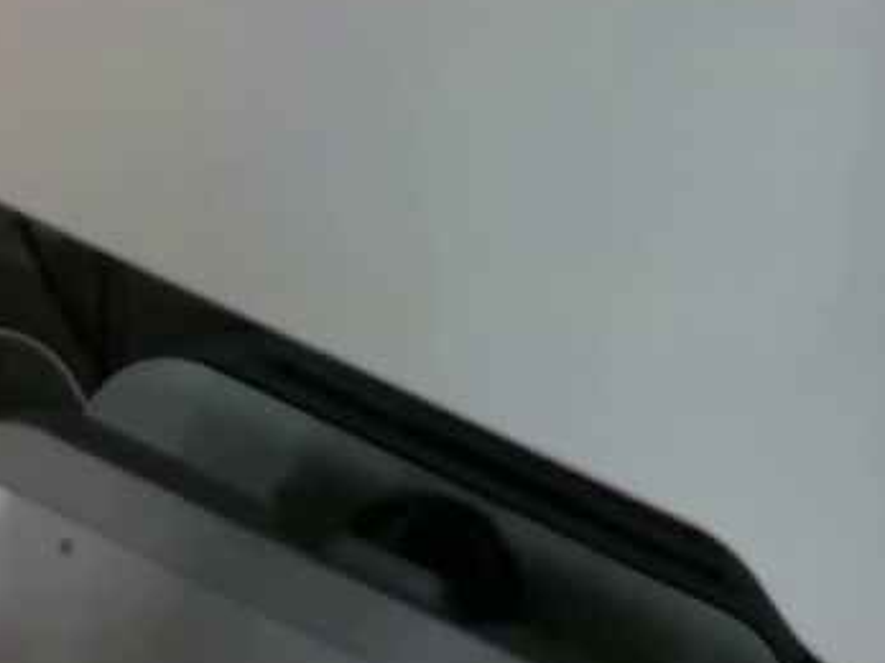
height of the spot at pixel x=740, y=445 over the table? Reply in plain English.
It's 0.000 m up.

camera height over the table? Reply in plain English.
It's 0.450 m up.

